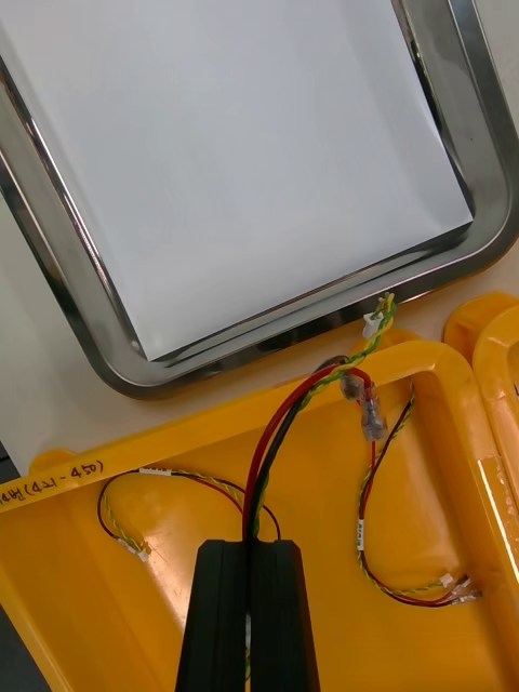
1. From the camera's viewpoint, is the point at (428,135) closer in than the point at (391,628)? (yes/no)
yes
